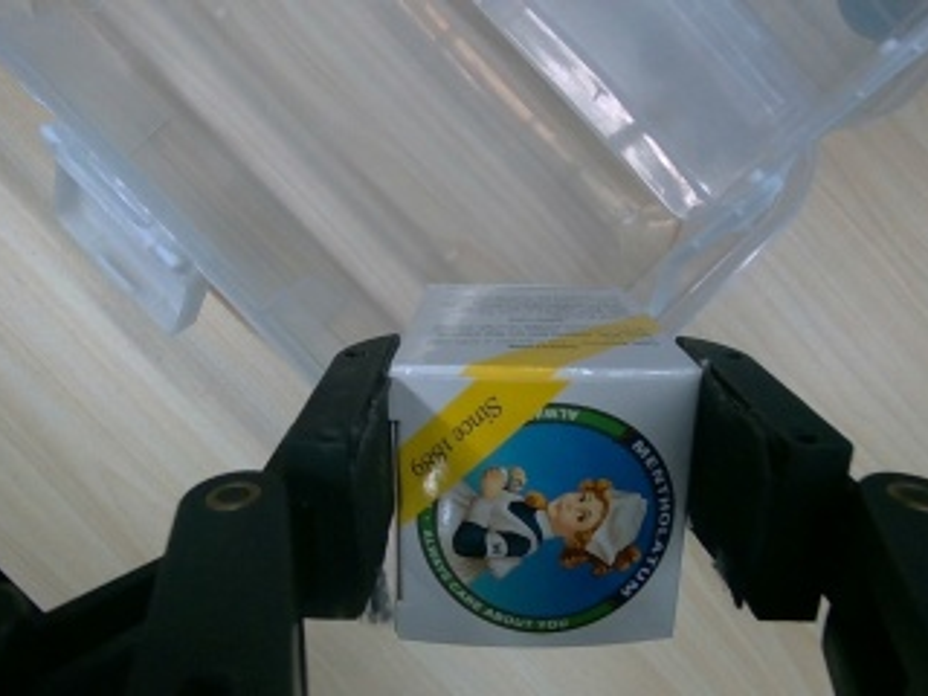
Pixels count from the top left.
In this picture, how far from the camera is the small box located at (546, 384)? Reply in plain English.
Somewhere near 87 millimeters.
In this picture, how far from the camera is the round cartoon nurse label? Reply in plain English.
Somewhere near 91 millimeters.
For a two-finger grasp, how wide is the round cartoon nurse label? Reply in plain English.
36 millimeters, roughly.
